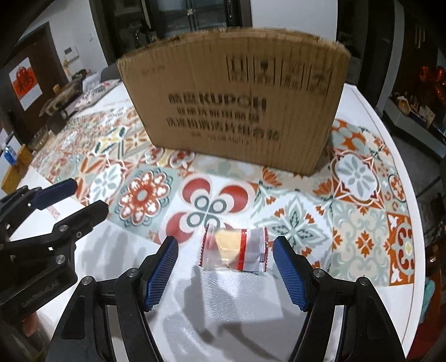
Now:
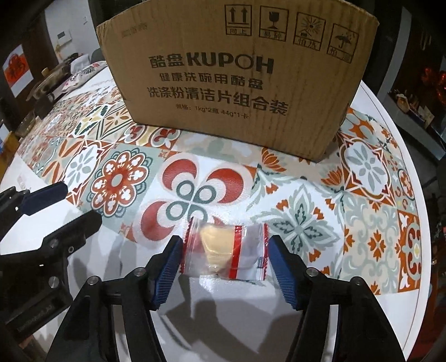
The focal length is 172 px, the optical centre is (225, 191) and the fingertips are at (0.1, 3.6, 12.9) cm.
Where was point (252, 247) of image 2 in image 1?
[255, 245]
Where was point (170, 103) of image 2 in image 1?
[186, 131]
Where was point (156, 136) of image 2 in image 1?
[174, 158]
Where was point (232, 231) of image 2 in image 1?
[239, 233]
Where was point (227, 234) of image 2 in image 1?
[235, 235]
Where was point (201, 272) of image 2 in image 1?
[216, 265]
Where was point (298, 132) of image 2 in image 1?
[290, 153]
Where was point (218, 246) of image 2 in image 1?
[228, 245]
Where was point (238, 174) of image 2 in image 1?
[244, 189]
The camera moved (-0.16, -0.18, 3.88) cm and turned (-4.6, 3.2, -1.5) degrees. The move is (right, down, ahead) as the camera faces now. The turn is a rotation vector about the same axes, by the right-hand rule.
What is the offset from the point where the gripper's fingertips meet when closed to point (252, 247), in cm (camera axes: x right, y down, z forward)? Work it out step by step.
In image 1: (255, 245)
Lens distortion: too large to triangulate
Depth by eye ≈ 11.7 cm
Right of the camera ≈ 1.9 cm
Down from the camera ≈ 4.0 cm
From the fingertips = (right, down, depth) - fingertips = (1.9, 4.0, 11.7) - (0.1, 3.6, 12.9) = (1.8, 0.4, -1.2) cm
Between the fingers? yes
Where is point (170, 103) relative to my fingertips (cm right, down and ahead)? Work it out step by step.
In image 1: (186, 131)
Lens distortion: too large to triangulate
Depth by eye ≈ 15.0 cm
Right of the camera ≈ -5.6 cm
Down from the camera ≈ -8.9 cm
From the fingertips = (right, down, depth) - fingertips = (-5.6, -8.9, 15.0) - (0.1, 3.6, 12.9) = (-5.7, -12.5, 2.1) cm
Between the fingers? no
